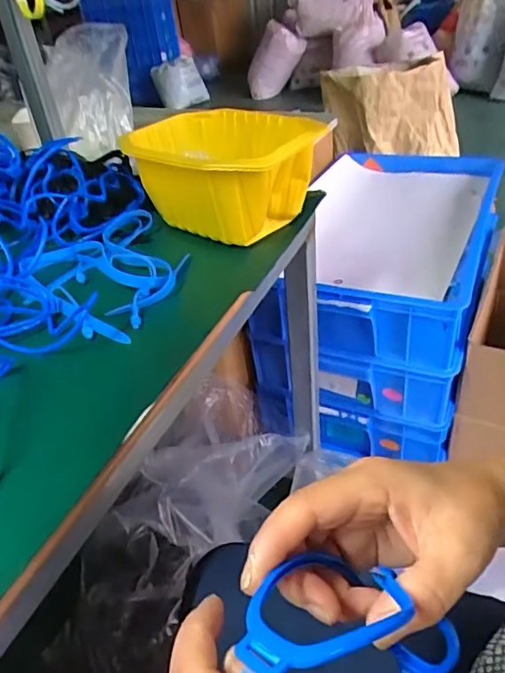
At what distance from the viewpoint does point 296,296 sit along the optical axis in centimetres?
87.2

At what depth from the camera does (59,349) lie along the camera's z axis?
51.8cm

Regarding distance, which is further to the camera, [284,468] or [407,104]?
[407,104]

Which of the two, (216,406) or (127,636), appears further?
(216,406)

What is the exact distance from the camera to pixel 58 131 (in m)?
0.89

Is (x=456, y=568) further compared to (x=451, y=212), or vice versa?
(x=451, y=212)

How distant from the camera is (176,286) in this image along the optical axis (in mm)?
592

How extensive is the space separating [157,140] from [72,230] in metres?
0.17

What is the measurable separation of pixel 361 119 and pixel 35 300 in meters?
1.28

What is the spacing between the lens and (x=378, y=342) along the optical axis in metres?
0.91

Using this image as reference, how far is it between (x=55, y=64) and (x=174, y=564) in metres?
0.88

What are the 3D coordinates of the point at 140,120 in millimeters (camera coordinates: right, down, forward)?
(-299, -576, 1413)

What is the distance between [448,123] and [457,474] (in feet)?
5.37

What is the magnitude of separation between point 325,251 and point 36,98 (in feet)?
2.09

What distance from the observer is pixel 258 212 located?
62.3cm

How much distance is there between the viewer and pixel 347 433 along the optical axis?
1142mm

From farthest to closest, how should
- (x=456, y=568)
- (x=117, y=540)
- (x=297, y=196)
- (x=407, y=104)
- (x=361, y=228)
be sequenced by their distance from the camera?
(x=407, y=104), (x=361, y=228), (x=117, y=540), (x=297, y=196), (x=456, y=568)

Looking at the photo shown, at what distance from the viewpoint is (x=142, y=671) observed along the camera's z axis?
33.30 inches

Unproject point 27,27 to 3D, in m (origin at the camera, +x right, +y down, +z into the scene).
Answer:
(-0.336, -0.460, 0.788)

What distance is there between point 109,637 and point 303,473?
464 mm

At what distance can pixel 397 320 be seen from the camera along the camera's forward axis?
0.87 m

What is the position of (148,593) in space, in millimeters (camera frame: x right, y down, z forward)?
(-177, 437, 899)

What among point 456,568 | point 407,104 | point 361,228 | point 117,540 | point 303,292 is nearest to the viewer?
point 456,568
